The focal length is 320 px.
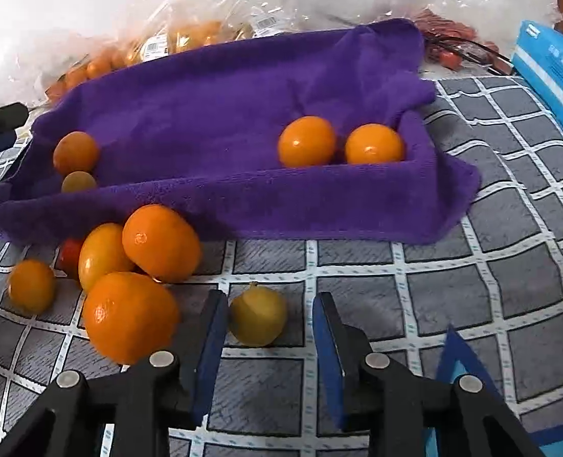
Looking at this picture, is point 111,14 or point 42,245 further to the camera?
point 111,14

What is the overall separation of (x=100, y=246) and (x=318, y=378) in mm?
122

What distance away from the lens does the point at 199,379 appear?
6.8 cm

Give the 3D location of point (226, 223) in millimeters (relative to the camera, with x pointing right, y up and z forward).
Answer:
(-28, 3, 157)

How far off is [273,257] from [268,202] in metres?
0.03

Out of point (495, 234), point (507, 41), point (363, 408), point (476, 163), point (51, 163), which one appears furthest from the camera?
point (507, 41)

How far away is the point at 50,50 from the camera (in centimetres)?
29.3

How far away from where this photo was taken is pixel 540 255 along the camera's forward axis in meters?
0.12

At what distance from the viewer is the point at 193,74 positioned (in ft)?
0.94

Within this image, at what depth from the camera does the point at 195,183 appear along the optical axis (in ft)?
0.47

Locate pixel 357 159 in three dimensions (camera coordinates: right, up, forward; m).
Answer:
(0.039, 0.035, 0.155)

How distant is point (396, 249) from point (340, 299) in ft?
0.13

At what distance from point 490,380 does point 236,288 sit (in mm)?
124

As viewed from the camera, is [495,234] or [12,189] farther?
[12,189]

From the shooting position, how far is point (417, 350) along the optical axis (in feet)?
0.38

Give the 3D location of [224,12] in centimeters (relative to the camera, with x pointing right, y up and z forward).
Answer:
(-7.2, 27.8, 33.1)

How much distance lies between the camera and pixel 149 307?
4.42 inches

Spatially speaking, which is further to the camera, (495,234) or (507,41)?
(507,41)

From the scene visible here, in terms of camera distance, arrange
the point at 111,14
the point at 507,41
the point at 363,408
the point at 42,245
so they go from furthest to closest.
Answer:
1. the point at 111,14
2. the point at 507,41
3. the point at 42,245
4. the point at 363,408

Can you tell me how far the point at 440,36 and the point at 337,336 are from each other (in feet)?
1.09

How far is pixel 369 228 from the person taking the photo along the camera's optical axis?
148 millimetres

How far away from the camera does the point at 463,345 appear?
110 mm

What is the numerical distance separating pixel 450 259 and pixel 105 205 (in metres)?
0.18
